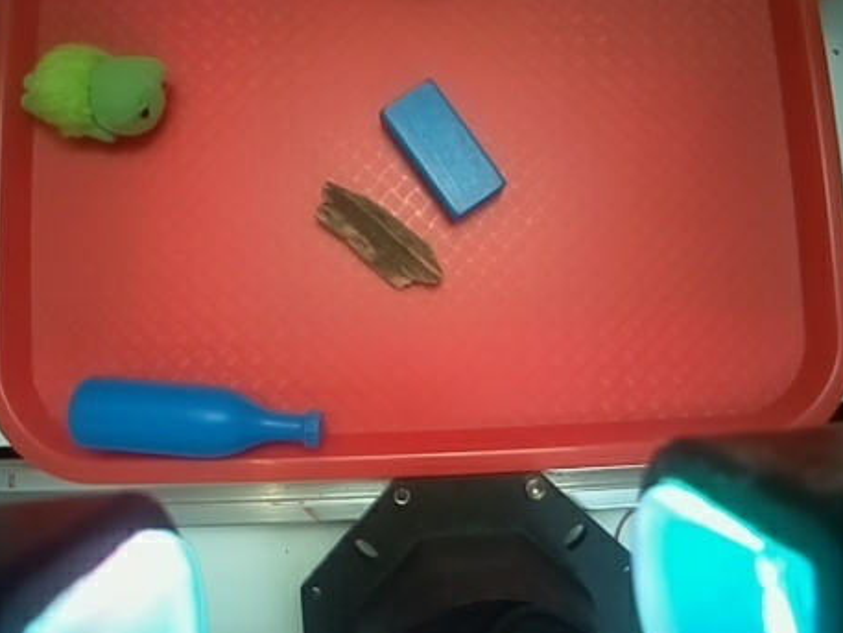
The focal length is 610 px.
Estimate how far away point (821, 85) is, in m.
0.27
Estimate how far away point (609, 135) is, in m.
0.29
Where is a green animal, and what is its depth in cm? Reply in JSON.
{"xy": [89, 93], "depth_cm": 26.3}
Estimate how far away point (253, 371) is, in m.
0.28
